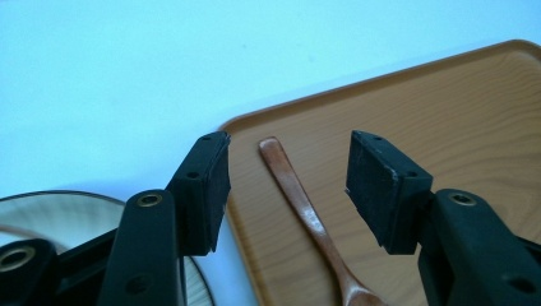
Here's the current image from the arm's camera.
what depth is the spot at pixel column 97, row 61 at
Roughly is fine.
223 millimetres
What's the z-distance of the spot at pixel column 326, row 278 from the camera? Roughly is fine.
176 millimetres
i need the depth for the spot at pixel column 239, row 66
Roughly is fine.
242 millimetres
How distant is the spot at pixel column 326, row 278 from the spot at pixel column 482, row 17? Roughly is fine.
360 millimetres
